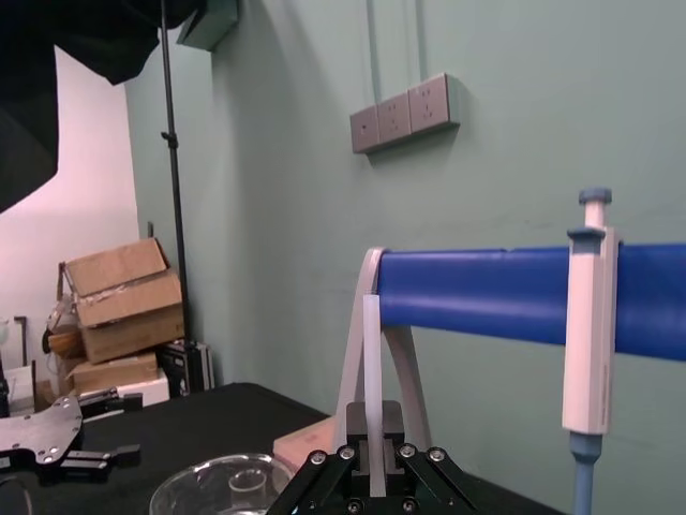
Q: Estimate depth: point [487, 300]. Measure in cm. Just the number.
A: 32.1
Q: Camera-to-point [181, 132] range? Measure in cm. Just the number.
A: 184.3
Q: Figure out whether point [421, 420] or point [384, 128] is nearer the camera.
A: point [421, 420]
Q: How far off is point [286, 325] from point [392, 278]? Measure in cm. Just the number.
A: 95.7
